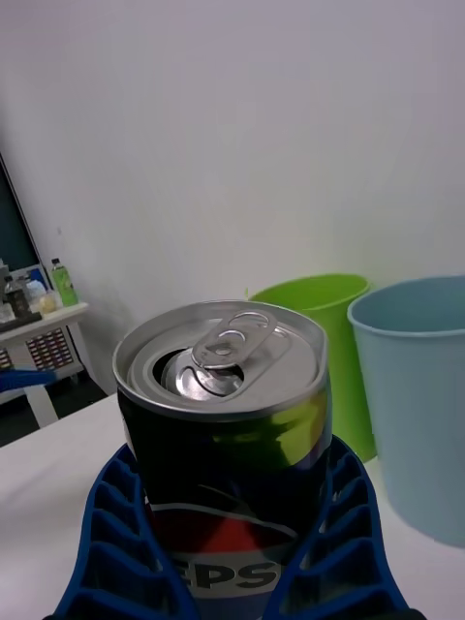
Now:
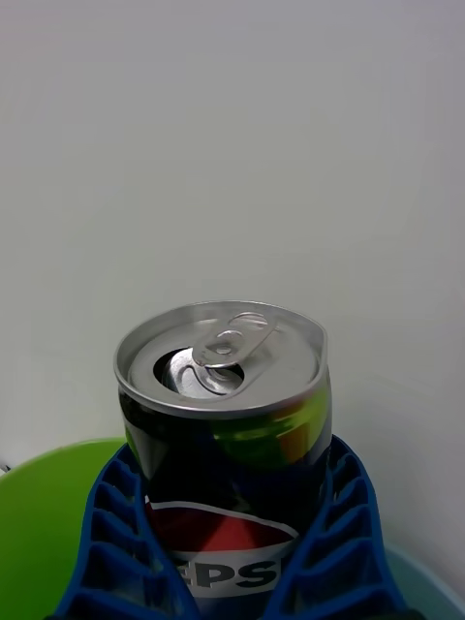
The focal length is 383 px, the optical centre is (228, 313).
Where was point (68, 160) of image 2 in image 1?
[302, 112]
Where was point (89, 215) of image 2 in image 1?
[312, 141]
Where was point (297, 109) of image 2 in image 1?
[435, 55]
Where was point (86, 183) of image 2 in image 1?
[312, 123]
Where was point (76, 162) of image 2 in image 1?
[306, 112]
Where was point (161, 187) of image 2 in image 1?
[359, 113]
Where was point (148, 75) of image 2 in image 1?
[354, 56]
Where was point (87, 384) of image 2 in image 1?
[299, 255]
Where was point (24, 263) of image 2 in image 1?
[263, 184]
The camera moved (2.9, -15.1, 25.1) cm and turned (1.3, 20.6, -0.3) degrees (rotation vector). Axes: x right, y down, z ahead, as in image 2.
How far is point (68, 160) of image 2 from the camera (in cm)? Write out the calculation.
Match in image 1: (302, 112)
Lens distortion: small
With the camera's turn undone = (302, 112) rotated by (-1.3, -20.6, 0.3) degrees = (164, 124)
Shift in x = 164 − 68 = 96 px
Pixels from centre = 164 − 228 = -64 px
Depth = (focal length × move right − pixels from centre × move ahead) ÷ shift = (383 × 2.9 − (-64) × 25.1) ÷ 96 = (1110.7 − (-1606.4)) ÷ 96 = 2717.1 ÷ 96 = 28.3 cm
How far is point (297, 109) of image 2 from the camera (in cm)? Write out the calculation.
Match in image 1: (435, 55)
Lens distortion: too large to triangulate
Estimated depth ≈ 17.1 cm
